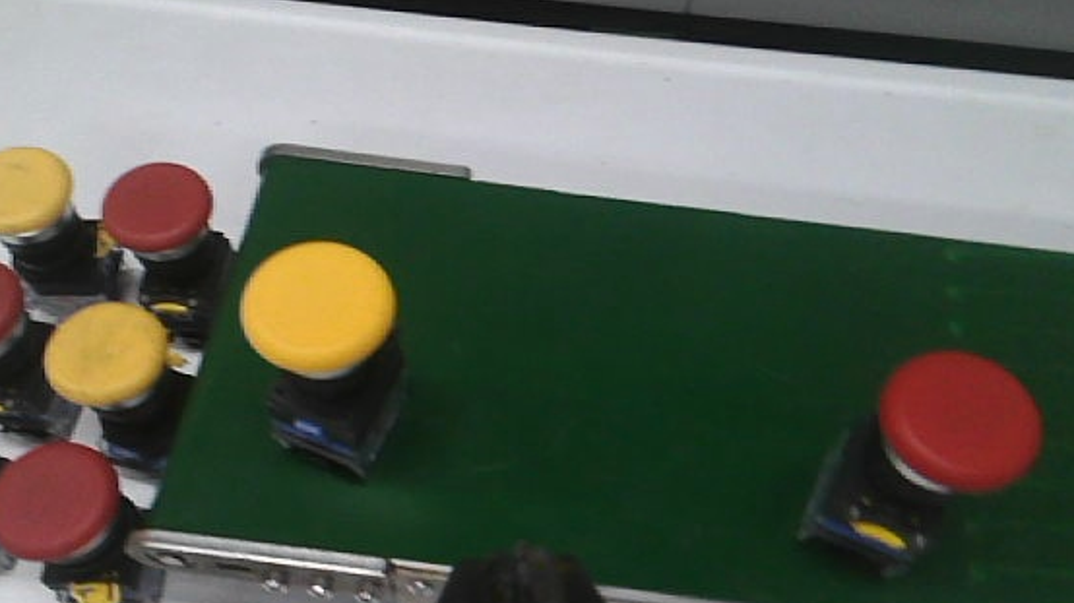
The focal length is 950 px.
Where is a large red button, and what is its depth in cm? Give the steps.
Location: (53, 503)
Opposite edges: (31, 452), (75, 554)
Size in the image = sqrt((75 - 31)**2 + (554 - 452)**2) = 111 px
True size ~ 3.5 cm
Depth = focal length * true size / size in the image = 950 * 3.5 / 111 = 30.0 cm
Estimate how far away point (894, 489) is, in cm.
26.1
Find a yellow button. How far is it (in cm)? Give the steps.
Location: (320, 299)
Opposite edges: (266, 359), (368, 256)
Size in the image = sqrt((368 - 266)**2 + (359 - 256)**2) = 145 px
True size ~ 4.0 cm
Depth = focal length * true size / size in the image = 950 * 4.0 / 145 = 26.2 cm
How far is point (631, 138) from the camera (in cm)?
45.4
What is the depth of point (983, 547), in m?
0.29
